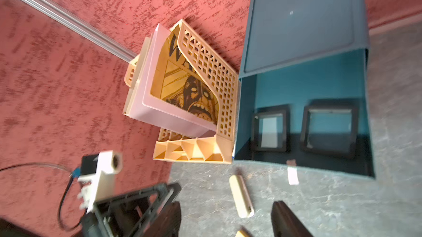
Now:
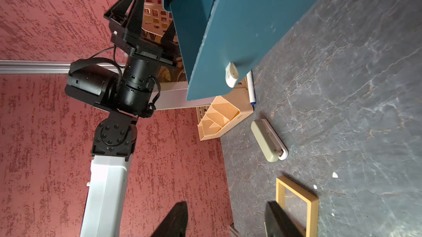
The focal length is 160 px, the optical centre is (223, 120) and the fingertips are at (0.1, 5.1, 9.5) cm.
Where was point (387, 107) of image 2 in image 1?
[333, 216]
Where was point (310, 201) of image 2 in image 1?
out of view
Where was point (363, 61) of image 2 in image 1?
[328, 182]
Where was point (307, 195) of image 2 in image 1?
out of view
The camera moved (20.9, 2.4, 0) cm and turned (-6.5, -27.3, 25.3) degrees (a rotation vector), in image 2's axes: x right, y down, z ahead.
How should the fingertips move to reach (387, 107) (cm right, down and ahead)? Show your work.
Match in image 1: (333, 216)
Lens distortion: small
Corrected for the turn = (333, 216) rotated by (6.5, 27.3, -25.3) degrees = (570, 139)
Shift in x = 570 − 387 = 183 px
Pixels from centre = 570 − 223 = 347 px
Depth = (focal length × move right − pixels from centre × move ahead) / shift = (160 × 20.9 − 347 × 0) / 183 = (3344 − 0) / 183 = 3344 / 183 = 18.3 cm
Right of the camera ≈ 18.9 cm
Down from the camera ≈ -1.4 cm
Offset = (right, down, depth) − fingertips = (18.9, -1.4, 18.3) − (0.1, 5.1, 9.5) = (18.8, -6.5, 8.8) cm
Between the fingers? no
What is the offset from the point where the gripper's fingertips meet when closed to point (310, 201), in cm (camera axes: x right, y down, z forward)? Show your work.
Match in image 1: out of view, so can't triangulate
Depth ≈ 27.8 cm
Right of the camera ≈ 15.2 cm
Down from the camera ≈ 13.2 cm
Offset = (right, down, depth) − fingertips = (15.2, 13.2, 27.8) − (0.1, 5.1, 9.5) = (15.1, 8.1, 18.3) cm
Between the fingers? no
